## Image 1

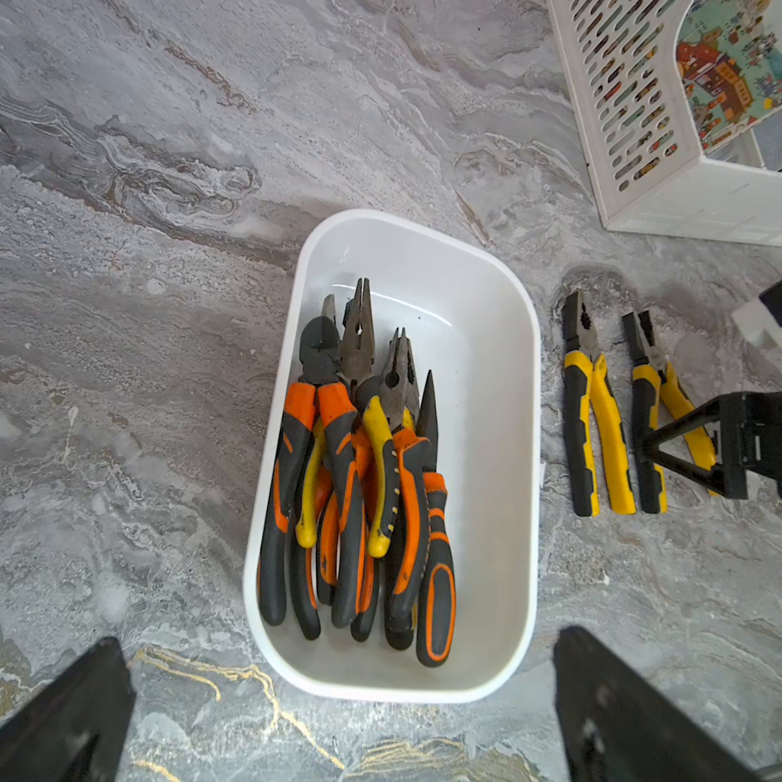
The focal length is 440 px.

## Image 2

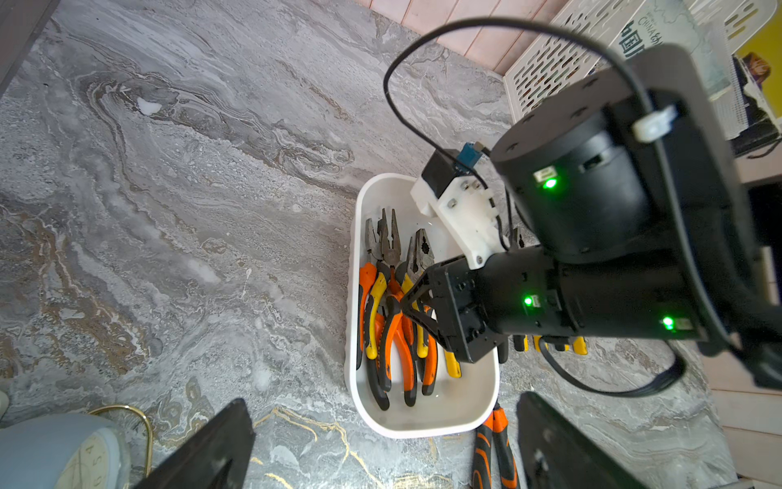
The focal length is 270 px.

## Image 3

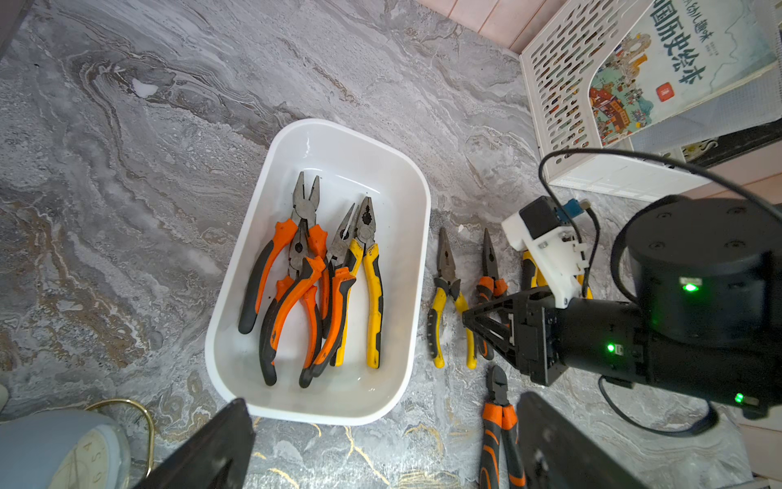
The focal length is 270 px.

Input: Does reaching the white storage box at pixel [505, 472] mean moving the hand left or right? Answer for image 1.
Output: Right
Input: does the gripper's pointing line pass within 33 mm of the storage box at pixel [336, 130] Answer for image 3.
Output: No
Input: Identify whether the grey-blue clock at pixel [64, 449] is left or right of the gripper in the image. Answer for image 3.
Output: Left
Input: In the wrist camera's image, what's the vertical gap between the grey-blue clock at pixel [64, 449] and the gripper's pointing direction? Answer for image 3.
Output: Down by 71 mm
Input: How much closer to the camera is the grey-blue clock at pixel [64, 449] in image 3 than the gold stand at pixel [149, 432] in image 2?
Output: 72 mm
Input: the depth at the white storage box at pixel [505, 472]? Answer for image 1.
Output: 274 mm
